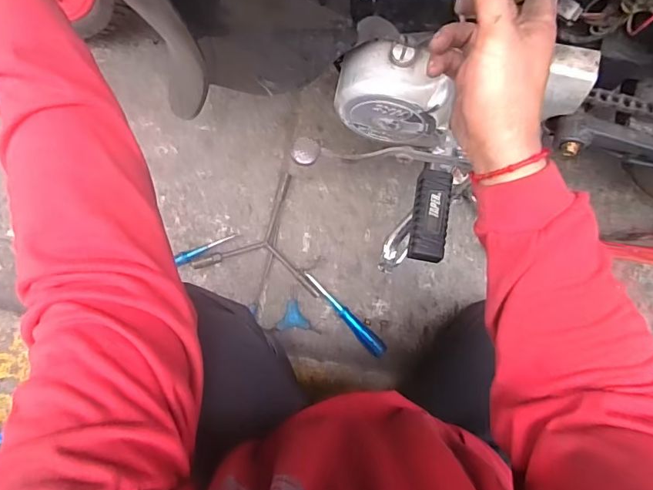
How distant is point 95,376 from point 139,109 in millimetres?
681

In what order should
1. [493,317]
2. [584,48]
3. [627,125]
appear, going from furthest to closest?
[627,125], [584,48], [493,317]

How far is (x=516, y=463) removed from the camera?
14.92 inches

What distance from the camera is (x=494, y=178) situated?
344 mm

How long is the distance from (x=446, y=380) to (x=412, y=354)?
0.07 meters

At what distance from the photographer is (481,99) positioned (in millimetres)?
319

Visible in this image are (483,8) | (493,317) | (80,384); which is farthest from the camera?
(493,317)

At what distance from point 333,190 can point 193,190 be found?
0.821ft

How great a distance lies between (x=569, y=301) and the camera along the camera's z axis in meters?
0.34

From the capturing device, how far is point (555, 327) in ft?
1.12

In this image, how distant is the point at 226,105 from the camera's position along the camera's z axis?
85.3 centimetres

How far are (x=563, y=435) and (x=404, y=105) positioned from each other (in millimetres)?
337

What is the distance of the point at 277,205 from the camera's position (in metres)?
0.84

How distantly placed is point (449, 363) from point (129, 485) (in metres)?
0.60

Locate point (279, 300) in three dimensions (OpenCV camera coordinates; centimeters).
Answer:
(-8.4, 9.9, 82.4)

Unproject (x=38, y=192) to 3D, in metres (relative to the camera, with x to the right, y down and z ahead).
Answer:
(-0.195, -0.036, 0.313)

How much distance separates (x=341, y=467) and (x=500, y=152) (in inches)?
10.63

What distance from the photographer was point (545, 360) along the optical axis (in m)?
0.35

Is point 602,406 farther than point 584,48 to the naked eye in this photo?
No

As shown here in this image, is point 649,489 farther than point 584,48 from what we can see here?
No

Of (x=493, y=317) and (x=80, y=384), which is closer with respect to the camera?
(x=80, y=384)

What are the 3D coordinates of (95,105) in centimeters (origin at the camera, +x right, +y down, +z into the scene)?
(-16.2, -9.8, 32.7)

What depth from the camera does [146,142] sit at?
0.84 meters
